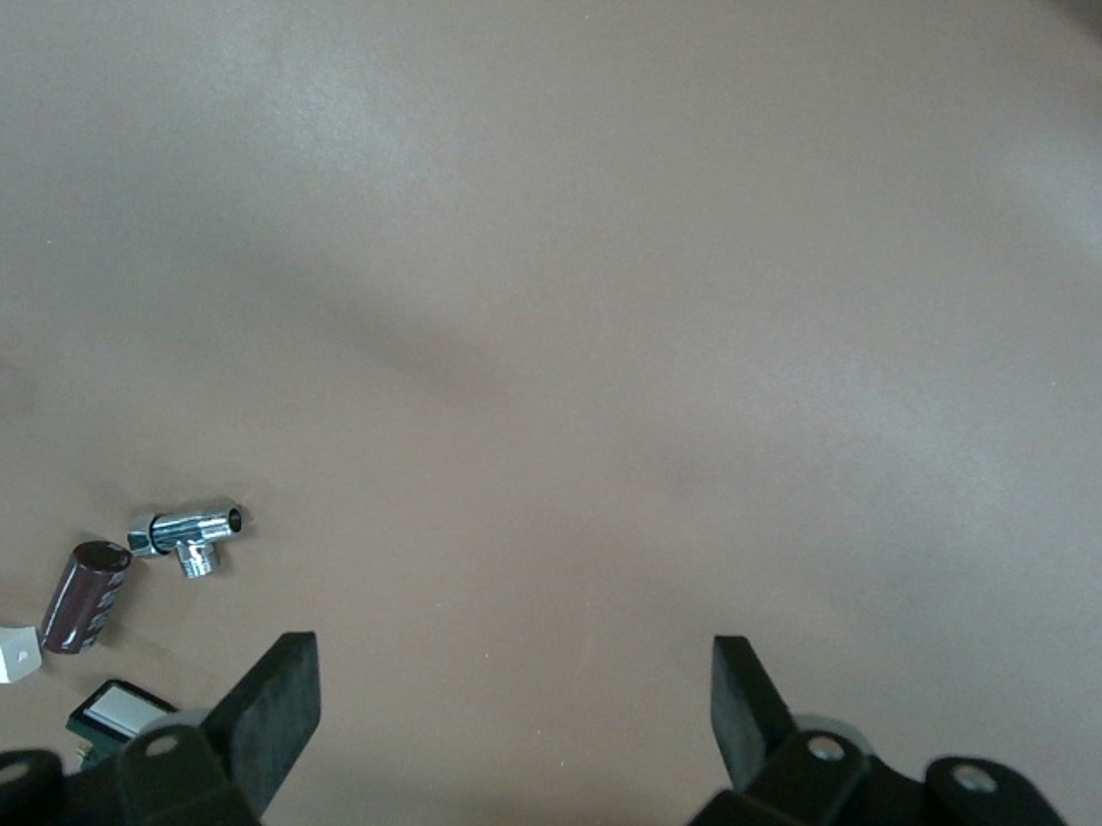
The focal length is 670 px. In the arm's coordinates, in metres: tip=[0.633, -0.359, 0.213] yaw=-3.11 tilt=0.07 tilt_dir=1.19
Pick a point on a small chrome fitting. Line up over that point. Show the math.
Small chrome fitting: at (191, 532)
Going straight down, the gripper lands at: (549, 472)
Error right in the picture ≈ -0.202 m
Error up in the picture ≈ -0.030 m
Picture right, in the arm's axes = (cos(yaw), sin(yaw)) = (cos(-3.11), sin(-3.11)) = (-1.000, -0.032)
Picture up, in the arm's axes = (-sin(yaw), cos(yaw)) = (0.032, -1.000)
Move = error right * picture right + error up * picture up = -0.202 * (-1.000, -0.032) + (-0.030) * (0.032, -1.000) = (0.201, 0.036) m
Goal = tip + move = (0.633, -0.359) + (0.201, 0.036) = (0.834, -0.323) m
Distance to move = sqrt(0.201^2 + 0.036^2) = 0.204 m
Lined up before the move (within 0.02 m)? 0.204 >= 0.02, so no
